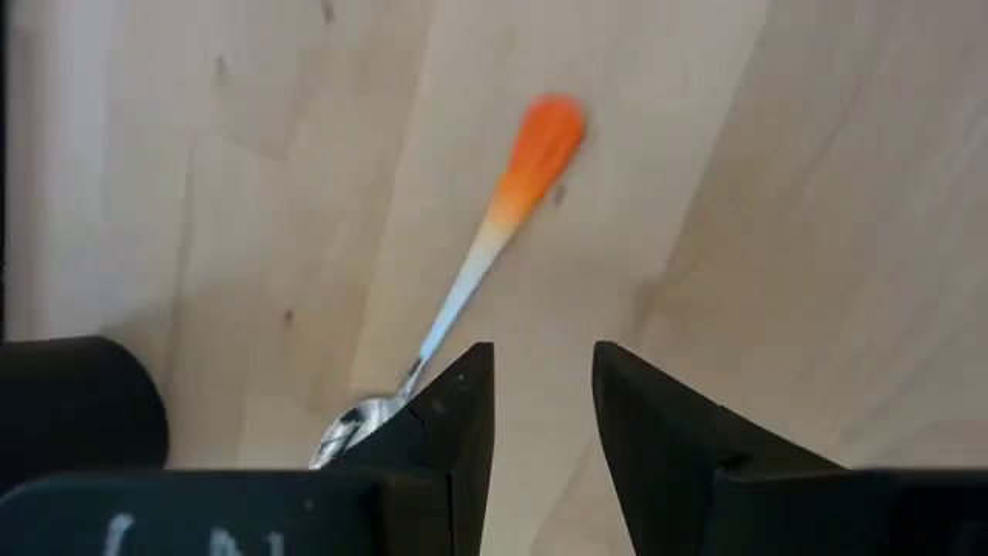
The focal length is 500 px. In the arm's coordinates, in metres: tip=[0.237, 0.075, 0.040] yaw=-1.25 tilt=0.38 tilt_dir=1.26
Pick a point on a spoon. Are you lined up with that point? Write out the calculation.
Spoon: pixel (550, 133)
Going straight down, the gripper lands at: (577, 328)
Error right in the image ~ -0.007 m
Error up in the image ~ 0.057 m
Image right, in the arm's axes = (cos(yaw), sin(yaw)) = (cos(-1.25), sin(-1.25)) = (0.315, -0.949)
Image up, in the arm's axes = (-sin(yaw), cos(yaw)) = (0.949, 0.315)
Move = error right * image right + error up * image up = -0.007 * (0.315, -0.949) + 0.057 * (0.949, 0.315) = (0.052, 0.025) m
New position = tip + move = (0.237, 0.075) + (0.052, 0.025) = (0.289, 0.100) m
Distance to move = sqrt(0.052**2 + 0.025**2) = 0.058 m
Lined up (within 0.02 m)? 0.058 >= 0.02, so no
